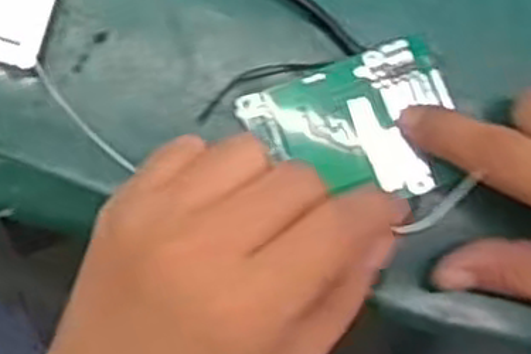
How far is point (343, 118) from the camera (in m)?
0.377
